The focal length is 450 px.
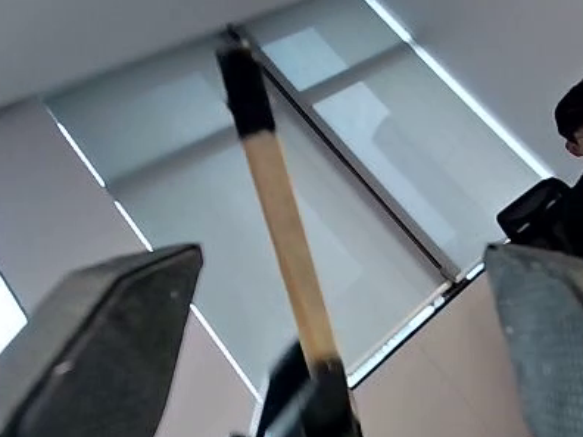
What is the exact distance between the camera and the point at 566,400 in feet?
0.207

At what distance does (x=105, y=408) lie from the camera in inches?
2.49

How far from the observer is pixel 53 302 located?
71 mm

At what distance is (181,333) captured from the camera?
89 mm

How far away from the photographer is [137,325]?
72 mm

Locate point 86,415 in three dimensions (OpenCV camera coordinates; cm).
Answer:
(-2.7, 2.6, 6.0)

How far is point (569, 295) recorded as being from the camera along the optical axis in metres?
0.063

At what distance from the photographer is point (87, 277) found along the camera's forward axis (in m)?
0.077

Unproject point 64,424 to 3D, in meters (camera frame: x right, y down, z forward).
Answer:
(-0.028, 0.025, 0.056)

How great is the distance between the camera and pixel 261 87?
0.125m

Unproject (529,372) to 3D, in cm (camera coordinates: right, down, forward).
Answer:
(4.2, 2.7, 7.5)

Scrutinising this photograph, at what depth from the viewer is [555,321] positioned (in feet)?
0.216
